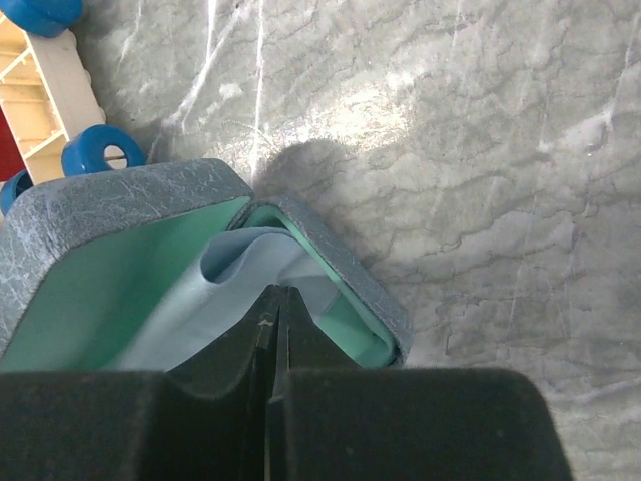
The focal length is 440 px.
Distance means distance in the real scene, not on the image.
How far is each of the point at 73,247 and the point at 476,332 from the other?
11.2cm

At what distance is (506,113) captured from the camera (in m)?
0.116

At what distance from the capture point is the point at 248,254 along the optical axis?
0.423ft

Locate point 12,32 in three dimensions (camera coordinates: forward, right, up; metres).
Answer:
(0.154, -0.115, 0.078)

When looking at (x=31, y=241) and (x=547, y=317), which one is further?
(x=547, y=317)

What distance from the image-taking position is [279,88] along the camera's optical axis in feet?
0.458

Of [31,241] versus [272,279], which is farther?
[272,279]

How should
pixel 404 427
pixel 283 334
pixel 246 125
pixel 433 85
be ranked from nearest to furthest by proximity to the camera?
1. pixel 404 427
2. pixel 283 334
3. pixel 433 85
4. pixel 246 125

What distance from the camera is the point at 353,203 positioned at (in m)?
0.140

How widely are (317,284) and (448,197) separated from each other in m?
0.048

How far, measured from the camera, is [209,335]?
0.445 feet

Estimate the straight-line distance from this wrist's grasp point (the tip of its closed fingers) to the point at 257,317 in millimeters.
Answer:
38

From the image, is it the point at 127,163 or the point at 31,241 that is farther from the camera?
the point at 127,163

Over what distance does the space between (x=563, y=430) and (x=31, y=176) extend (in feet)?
0.680

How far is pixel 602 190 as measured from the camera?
0.367 feet

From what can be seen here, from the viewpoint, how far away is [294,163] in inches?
5.69

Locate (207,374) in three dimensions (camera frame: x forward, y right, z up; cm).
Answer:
(7.5, -2.0, -2.3)

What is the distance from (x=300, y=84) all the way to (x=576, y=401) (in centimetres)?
12.4

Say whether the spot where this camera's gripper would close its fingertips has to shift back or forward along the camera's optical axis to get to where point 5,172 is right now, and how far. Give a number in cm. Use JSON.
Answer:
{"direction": "forward", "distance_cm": 4.0}

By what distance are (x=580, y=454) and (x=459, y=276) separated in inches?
2.48

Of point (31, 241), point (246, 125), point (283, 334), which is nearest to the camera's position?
point (31, 241)

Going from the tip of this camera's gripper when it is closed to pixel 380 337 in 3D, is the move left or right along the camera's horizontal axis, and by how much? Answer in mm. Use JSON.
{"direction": "right", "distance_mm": 32}

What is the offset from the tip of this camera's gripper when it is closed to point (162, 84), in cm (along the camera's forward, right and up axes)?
(0.9, -4.5, 7.6)

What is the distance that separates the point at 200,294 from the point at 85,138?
0.070 meters

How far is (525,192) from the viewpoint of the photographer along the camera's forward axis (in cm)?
11.9

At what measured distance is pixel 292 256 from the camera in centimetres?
13.7

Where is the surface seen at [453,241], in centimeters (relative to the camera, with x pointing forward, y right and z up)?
(13.0, 3.9, 0.0)
